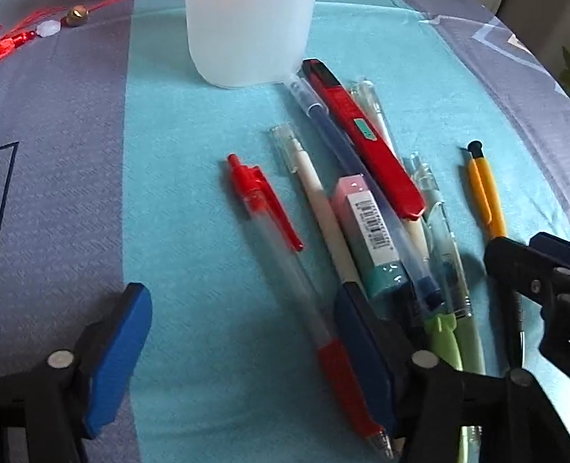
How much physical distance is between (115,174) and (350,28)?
0.199 m

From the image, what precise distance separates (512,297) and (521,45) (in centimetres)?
31.8

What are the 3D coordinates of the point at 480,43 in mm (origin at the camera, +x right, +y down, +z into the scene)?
(190, -168, 259)

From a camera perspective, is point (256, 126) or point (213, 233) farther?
point (256, 126)

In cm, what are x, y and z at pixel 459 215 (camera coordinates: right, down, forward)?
(8.7, -0.6, 16.0)

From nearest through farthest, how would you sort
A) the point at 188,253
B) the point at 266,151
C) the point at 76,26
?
1. the point at 188,253
2. the point at 266,151
3. the point at 76,26

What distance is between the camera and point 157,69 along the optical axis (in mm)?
180

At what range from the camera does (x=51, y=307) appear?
111mm

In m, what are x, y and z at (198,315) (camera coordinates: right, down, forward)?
(-0.030, 0.031, 0.121)

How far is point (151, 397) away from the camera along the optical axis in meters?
0.104

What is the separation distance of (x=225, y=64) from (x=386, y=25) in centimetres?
15.6

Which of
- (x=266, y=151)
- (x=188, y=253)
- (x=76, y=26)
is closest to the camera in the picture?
(x=188, y=253)

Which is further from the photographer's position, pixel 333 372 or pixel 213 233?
pixel 213 233

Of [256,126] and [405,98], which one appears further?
[405,98]

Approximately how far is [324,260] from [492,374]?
91 mm

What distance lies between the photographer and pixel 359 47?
0.715 feet

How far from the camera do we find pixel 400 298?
12.7cm

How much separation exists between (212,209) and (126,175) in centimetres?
4.3

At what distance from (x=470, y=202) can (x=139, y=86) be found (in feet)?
0.625

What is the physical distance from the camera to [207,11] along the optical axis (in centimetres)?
14.0

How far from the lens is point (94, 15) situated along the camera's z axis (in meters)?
0.205

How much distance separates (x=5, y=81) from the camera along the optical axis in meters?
0.162

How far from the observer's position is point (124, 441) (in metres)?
0.094
